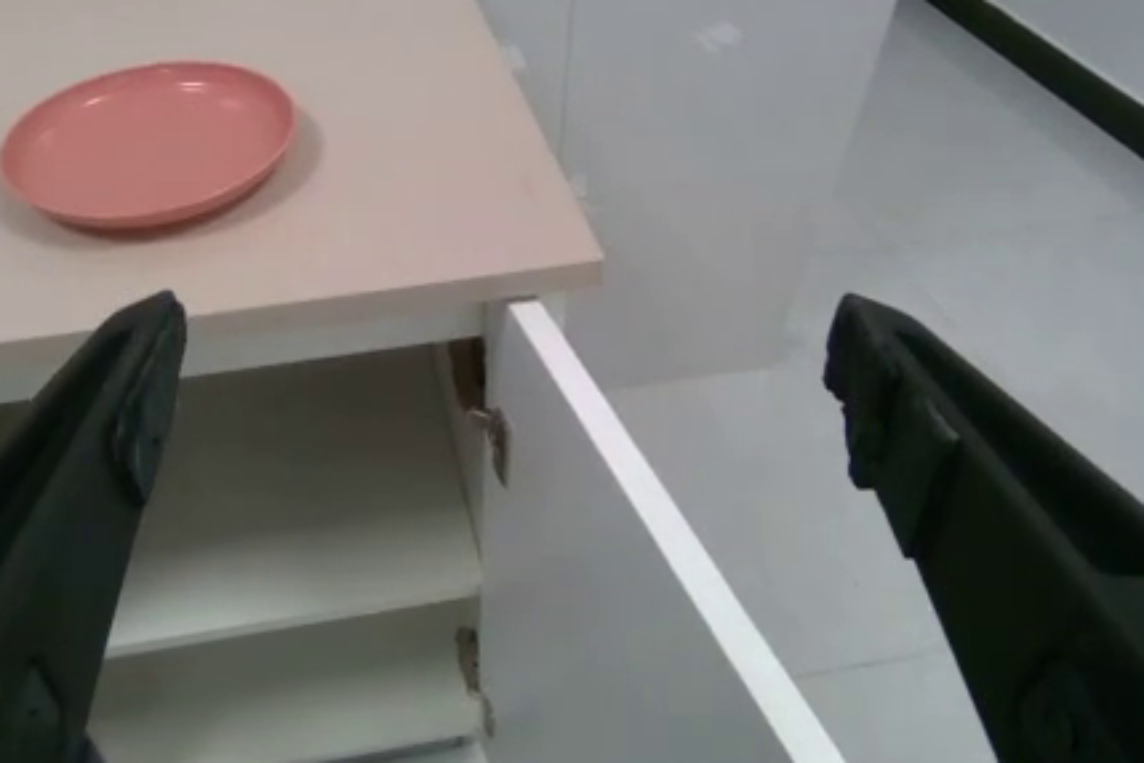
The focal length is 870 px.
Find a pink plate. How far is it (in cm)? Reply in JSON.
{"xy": [156, 140], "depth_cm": 52.2}
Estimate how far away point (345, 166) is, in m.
0.498
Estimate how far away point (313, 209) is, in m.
0.471
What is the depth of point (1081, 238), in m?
1.514
